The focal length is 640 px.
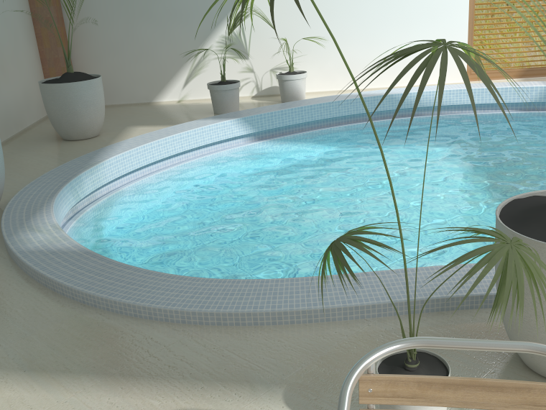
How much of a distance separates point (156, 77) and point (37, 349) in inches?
251

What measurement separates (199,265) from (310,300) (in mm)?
1491

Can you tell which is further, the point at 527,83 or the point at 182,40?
the point at 182,40

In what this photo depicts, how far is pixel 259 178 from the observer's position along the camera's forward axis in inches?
245

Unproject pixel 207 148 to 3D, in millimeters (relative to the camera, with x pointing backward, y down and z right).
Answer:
(-7288, -636, -732)

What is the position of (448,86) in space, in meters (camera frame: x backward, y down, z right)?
(-8.32, -1.55, 2.31)

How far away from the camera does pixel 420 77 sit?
8.86m

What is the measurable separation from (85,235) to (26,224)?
70 centimetres

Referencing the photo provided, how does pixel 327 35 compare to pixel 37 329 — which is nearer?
pixel 37 329

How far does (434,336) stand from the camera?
2864 mm

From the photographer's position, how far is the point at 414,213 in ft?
16.5

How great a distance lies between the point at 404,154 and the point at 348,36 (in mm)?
2699

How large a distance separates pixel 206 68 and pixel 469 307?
6.56m

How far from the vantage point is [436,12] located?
857 centimetres

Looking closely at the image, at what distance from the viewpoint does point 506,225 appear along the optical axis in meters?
2.44

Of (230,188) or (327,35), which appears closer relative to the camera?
(230,188)

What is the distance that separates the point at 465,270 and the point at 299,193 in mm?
2581

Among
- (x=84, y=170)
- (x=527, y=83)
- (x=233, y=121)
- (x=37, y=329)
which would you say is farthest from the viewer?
(x=527, y=83)

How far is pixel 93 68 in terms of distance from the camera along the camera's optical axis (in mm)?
8903

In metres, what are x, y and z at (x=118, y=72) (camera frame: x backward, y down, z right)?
(-8.92, -1.81, -2.11)

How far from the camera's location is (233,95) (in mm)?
7950

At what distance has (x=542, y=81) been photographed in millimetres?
8211

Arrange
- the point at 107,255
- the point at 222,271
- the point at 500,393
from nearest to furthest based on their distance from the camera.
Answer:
the point at 500,393, the point at 222,271, the point at 107,255
